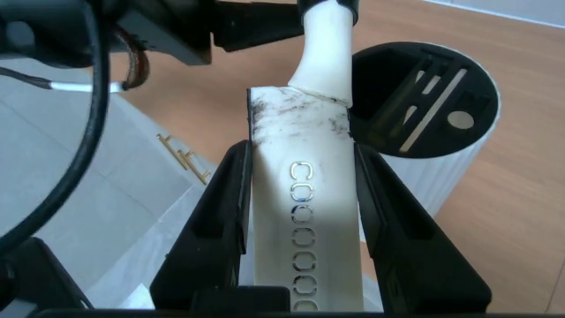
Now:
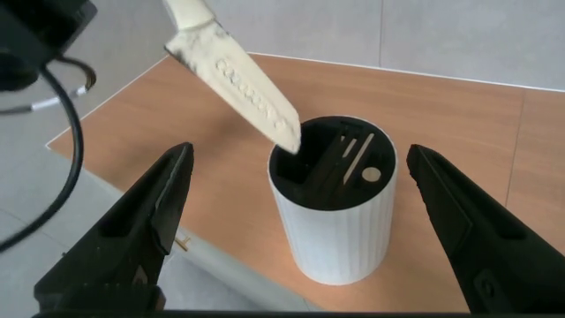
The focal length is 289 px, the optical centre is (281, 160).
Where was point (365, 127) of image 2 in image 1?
[457, 59]
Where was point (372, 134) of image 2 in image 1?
[463, 70]
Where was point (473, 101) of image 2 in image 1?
[563, 56]
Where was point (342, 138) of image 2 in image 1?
[421, 73]
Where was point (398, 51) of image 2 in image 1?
out of view
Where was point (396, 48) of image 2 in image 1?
out of view
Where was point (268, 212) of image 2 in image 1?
hidden
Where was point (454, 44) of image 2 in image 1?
out of view
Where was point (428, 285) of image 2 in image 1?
[477, 259]
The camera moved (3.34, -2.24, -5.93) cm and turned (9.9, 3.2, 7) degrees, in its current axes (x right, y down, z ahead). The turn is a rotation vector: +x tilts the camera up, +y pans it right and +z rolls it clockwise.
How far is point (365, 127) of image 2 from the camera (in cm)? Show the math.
Match in image 1: (457, 59)
Lens distortion: small
Corrected for the turn = (457, 59) rotated by (-9.9, -3.2, -7) degrees = (418, 97)
Parallax in x = 418 − 365 = 53 px
Pixels from centre = 418 − 281 = 137 px
Depth = (focal length × move right − pixels from centre × move ahead) / parallax = (289 × 3.34 − 137 × (-5.93)) / 53 = (965.26 − (-812.41)) / 53 = 1777.67 / 53 = 33.5 cm
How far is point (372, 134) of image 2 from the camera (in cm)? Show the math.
Match in image 1: (463, 70)
Lens distortion: small
Corrected for the turn = (463, 70) rotated by (-9.9, -3.2, -7) degrees = (426, 106)
Parallax in x = 426 − 372 = 54 px
Pixels from centre = 426 − 281 = 145 px
Depth = (focal length × move right − pixels from centre × move ahead) / parallax = (289 × 3.34 − 145 × (-5.93)) / 54 = (965.26 − (-859.85)) / 54 = 1825.11 / 54 = 33.8 cm
